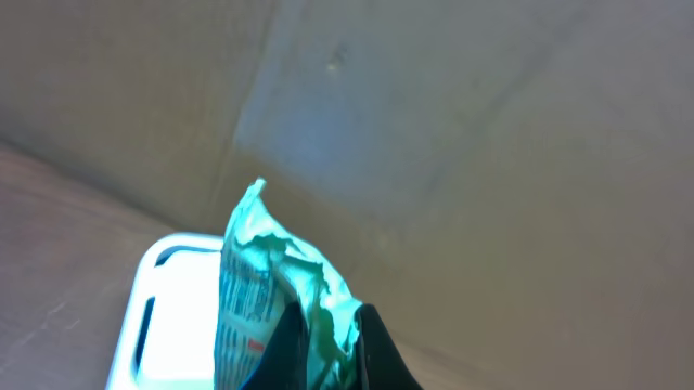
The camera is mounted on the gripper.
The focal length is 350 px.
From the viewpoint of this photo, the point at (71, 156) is 0.340 meters away.
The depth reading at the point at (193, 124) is 0.278 meters.
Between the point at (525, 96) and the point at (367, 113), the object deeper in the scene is the point at (367, 113).
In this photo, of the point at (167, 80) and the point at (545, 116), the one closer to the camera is the point at (545, 116).
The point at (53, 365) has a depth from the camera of 0.239 meters.
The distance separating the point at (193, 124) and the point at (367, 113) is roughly 0.141 meters.
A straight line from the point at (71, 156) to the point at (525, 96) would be 0.397 meters long.
